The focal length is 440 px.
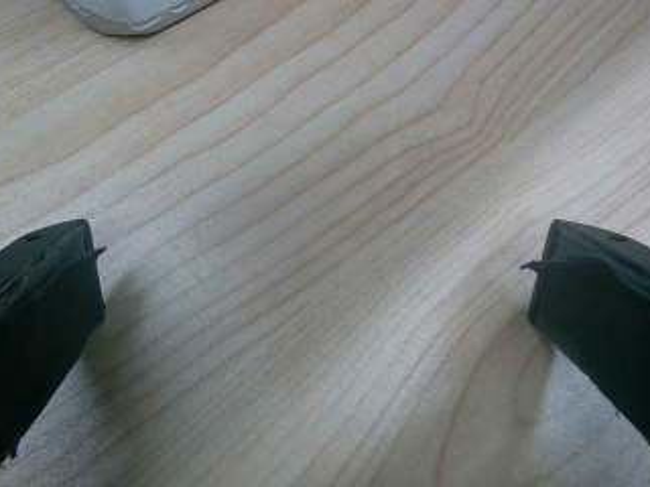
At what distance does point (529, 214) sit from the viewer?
0.11 metres

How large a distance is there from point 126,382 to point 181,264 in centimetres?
2.8

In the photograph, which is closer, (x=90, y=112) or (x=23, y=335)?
(x=23, y=335)

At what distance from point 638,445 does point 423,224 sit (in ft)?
0.20

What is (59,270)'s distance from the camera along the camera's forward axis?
2.66 inches

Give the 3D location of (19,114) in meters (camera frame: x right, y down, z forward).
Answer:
(-0.080, -0.034, 0.108)

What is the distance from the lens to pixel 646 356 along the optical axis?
0.07 metres

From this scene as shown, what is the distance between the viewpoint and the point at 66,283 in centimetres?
6.9

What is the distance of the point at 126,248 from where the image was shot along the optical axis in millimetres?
98

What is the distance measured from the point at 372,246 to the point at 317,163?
0.084ft

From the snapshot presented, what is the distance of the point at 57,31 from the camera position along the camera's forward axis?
0.12 m

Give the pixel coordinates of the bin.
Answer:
(128, 15)

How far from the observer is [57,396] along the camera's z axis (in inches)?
3.37

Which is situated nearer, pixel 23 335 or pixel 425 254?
pixel 23 335

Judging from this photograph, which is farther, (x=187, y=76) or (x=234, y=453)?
(x=187, y=76)

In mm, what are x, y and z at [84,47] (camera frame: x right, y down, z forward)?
(-68, -56, 118)

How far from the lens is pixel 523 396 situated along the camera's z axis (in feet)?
0.32

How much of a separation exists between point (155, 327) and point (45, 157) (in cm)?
5.4
